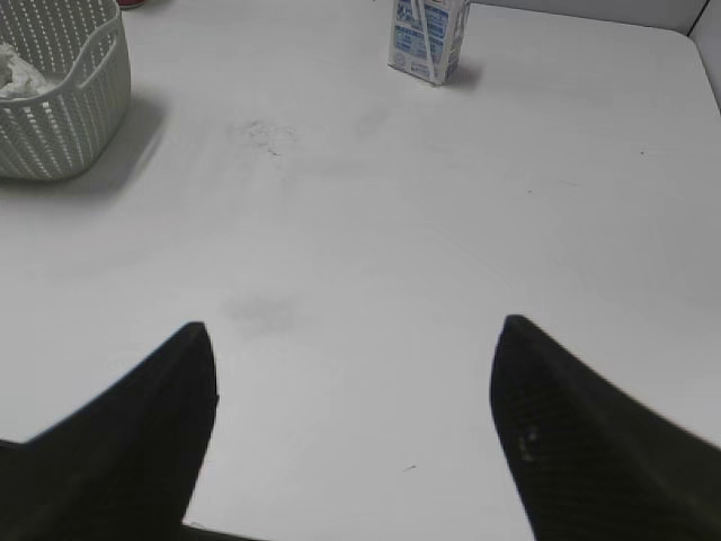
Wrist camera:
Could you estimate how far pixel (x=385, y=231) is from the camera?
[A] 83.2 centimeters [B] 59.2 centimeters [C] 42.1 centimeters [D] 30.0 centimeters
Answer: C
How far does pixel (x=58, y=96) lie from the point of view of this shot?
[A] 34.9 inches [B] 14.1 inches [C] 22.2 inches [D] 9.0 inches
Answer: B
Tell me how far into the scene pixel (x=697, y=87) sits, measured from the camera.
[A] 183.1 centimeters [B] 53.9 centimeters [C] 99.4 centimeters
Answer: B
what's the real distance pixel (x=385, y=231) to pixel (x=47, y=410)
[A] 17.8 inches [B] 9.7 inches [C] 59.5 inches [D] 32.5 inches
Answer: B
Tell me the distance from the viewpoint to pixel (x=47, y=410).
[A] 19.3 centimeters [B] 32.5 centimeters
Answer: B
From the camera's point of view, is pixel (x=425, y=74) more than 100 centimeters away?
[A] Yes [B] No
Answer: B
